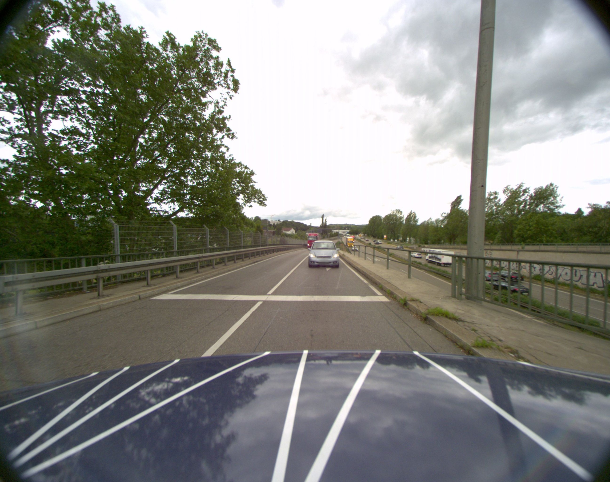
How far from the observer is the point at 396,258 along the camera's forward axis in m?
56.4

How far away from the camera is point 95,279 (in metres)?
5.21

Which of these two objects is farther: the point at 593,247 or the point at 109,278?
the point at 593,247

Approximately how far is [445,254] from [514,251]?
10.5 metres

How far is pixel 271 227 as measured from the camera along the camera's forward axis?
75.7 feet

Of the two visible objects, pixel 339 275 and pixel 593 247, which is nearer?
pixel 339 275

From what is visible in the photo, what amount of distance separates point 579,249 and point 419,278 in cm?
2605

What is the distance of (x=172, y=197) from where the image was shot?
1181cm

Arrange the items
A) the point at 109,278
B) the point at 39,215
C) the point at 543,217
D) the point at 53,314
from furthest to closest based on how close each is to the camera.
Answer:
the point at 543,217
the point at 39,215
the point at 109,278
the point at 53,314

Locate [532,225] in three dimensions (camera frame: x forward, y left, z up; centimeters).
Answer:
(4562, -4817, 391)

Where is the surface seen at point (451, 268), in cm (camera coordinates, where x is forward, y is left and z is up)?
(497, -337, -58)

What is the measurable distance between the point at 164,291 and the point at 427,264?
44588 millimetres

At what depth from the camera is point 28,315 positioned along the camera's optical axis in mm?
4514

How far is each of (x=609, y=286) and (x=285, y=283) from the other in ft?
24.2

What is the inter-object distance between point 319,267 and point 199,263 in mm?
6429

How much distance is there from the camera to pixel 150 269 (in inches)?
265

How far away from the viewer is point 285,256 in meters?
22.0

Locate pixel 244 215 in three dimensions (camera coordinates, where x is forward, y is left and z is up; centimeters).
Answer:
(2410, 699, 308)

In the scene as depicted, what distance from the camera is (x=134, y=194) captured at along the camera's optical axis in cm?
1036

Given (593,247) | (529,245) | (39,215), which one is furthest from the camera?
(529,245)

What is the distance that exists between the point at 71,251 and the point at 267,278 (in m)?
7.03

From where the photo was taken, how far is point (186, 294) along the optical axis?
6.77 m

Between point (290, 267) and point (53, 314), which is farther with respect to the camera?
point (290, 267)
